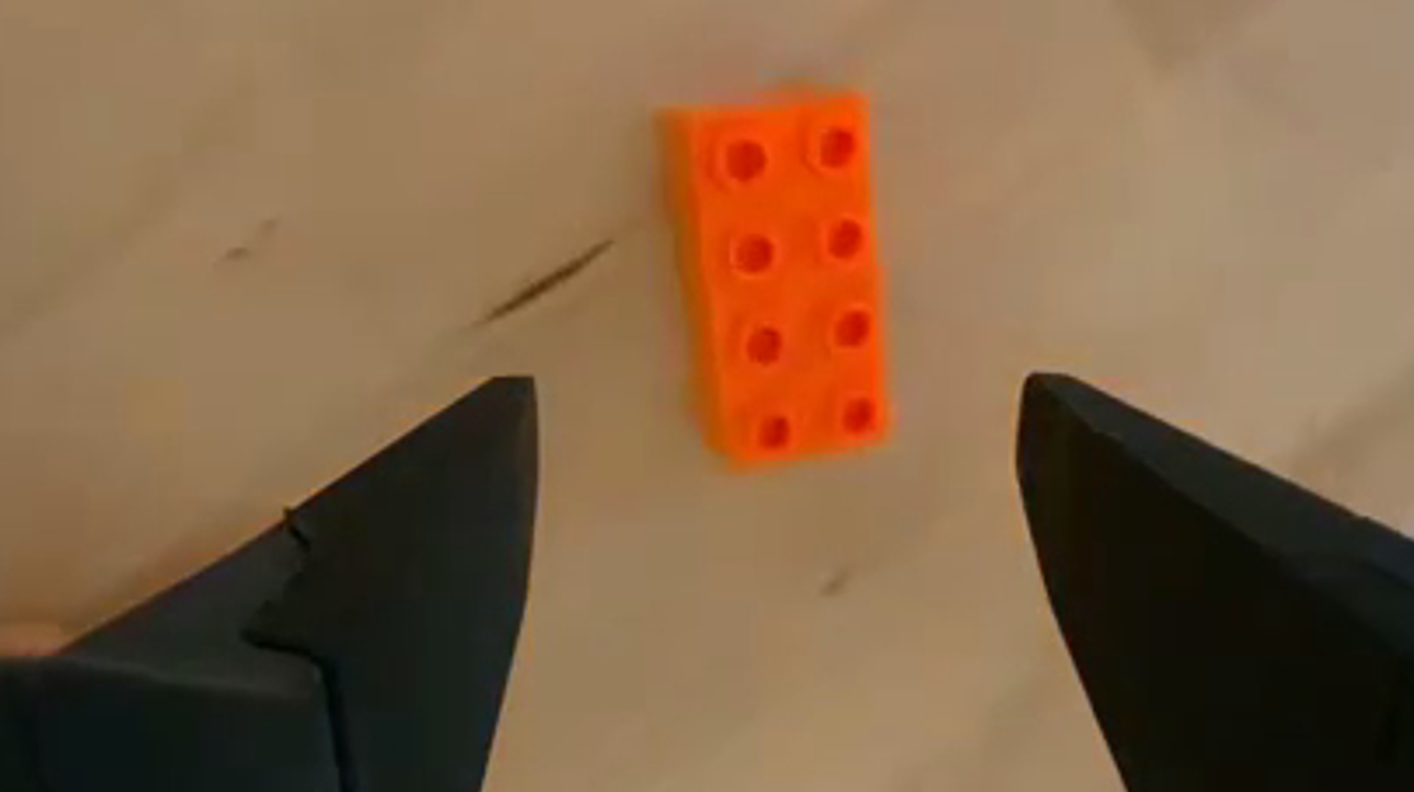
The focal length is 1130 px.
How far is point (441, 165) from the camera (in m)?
0.219
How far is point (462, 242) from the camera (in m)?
0.223
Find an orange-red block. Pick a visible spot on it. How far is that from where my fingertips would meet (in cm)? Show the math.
Where the fingertips would meet: pixel (761, 431), depth ≈ 11.0 cm
Orange-red block: pixel (766, 158), depth ≈ 21.4 cm
Ahead = object depth − fingertip depth = 21.4 − 11.0 = 10.4 cm
Right of the fingertips ≈ 1.1 cm
Down from the fingertips ≈ -3.3 cm
Straight-line distance = √(ahead² + right² + down²) = √(10.4² + 1.1² + (-3.3)²) = 11.0 cm
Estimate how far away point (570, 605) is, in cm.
24.5
